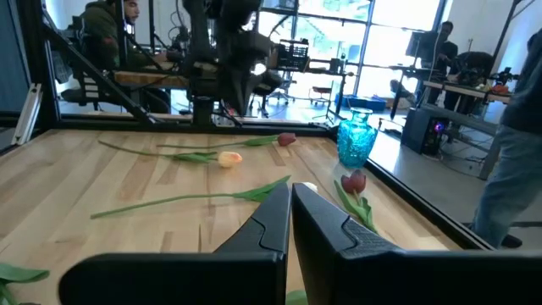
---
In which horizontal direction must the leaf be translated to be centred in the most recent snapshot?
right
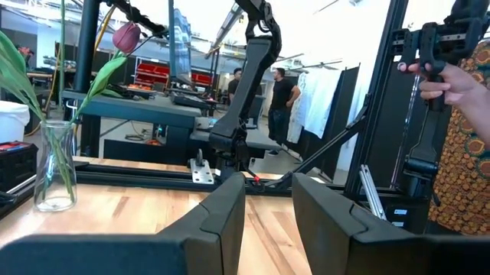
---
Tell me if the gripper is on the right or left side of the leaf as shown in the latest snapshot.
right
